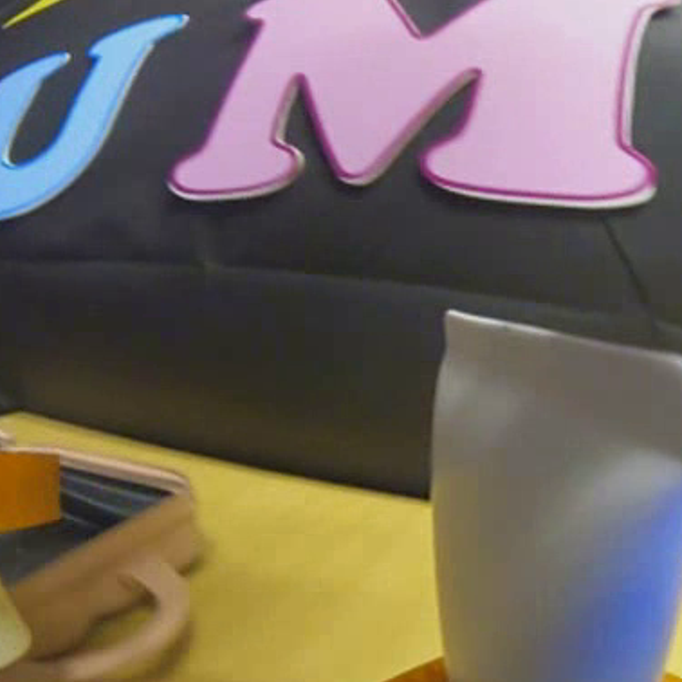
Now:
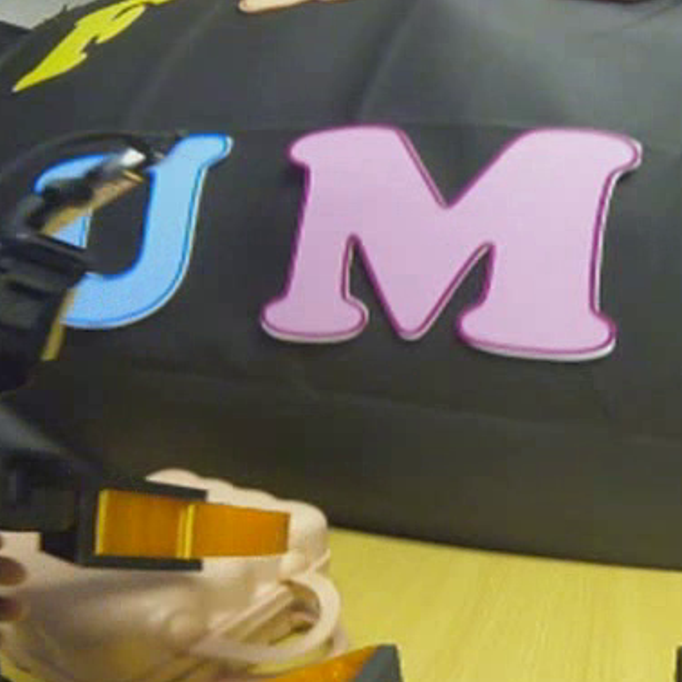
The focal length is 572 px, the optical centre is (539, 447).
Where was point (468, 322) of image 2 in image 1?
[439, 159]
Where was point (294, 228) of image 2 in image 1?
[231, 78]
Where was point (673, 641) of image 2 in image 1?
out of view
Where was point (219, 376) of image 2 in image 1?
[116, 260]
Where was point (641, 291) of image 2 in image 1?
out of view
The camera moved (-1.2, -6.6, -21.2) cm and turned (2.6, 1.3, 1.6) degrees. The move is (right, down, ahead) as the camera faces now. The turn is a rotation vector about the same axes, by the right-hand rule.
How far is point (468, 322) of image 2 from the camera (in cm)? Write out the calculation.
Same point in image 1: (439, 159)
Lens distortion: too large to triangulate
Depth by eye ~ 58.5 cm
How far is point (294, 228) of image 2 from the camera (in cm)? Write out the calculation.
Same point in image 1: (231, 78)
Lens distortion: too large to triangulate
Depth by eye ~ 55.4 cm
